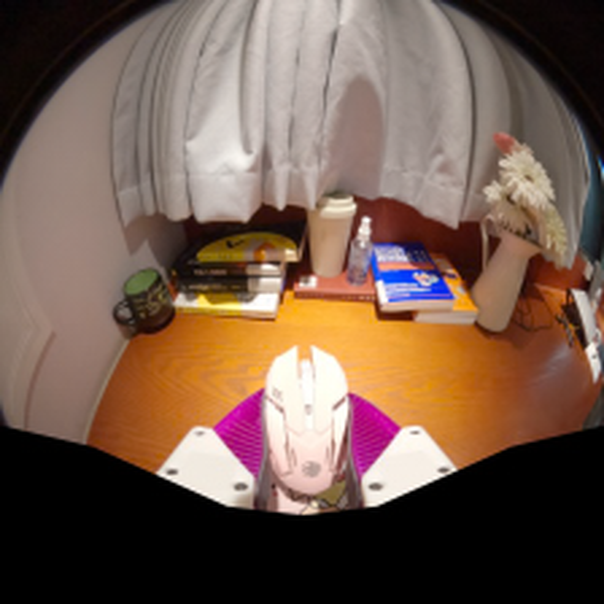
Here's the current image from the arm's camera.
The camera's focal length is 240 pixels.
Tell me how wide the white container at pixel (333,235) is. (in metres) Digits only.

0.068

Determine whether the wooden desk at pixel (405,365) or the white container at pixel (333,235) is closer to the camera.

wooden desk

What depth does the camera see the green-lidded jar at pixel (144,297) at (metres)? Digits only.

0.342

